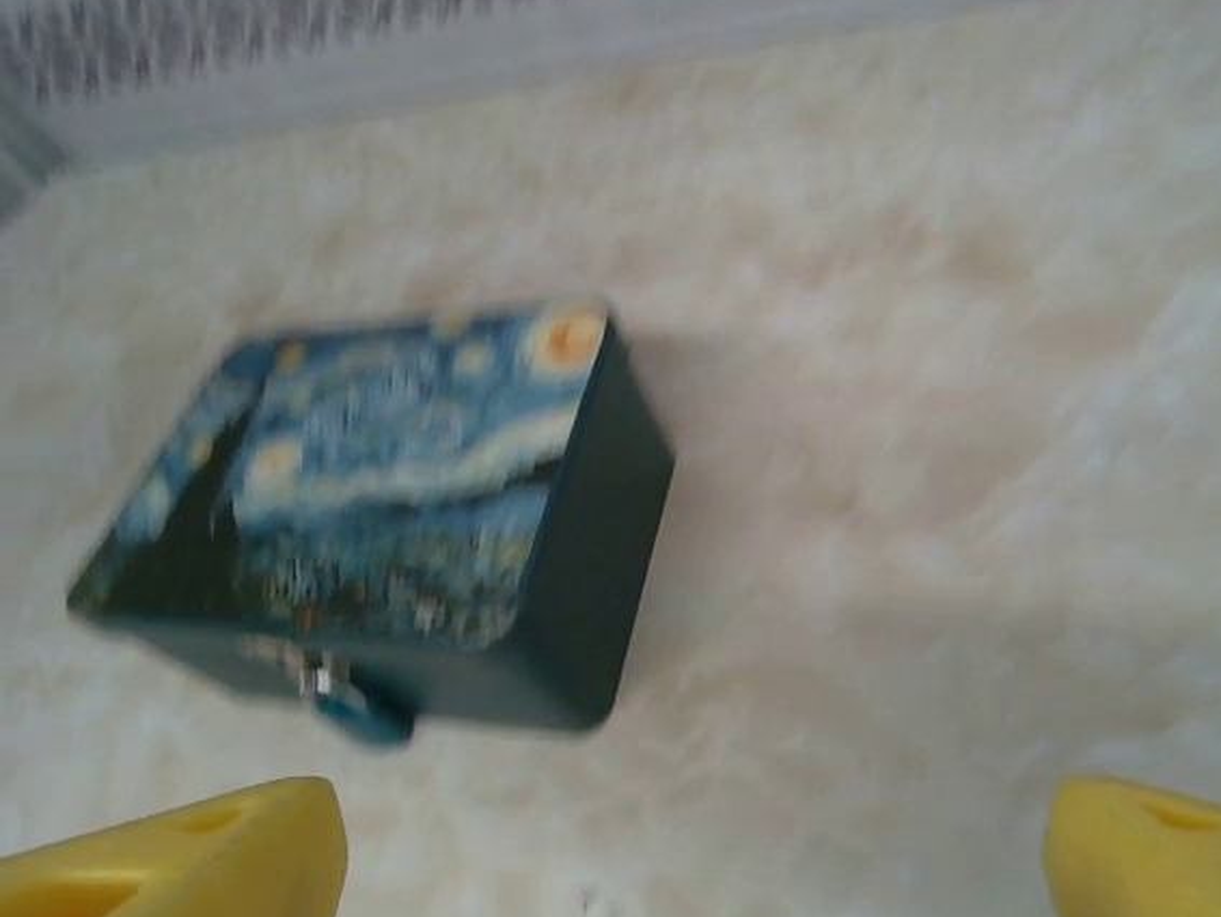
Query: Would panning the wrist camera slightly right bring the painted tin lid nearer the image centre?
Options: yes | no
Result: no
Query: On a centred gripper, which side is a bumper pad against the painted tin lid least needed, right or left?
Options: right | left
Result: right
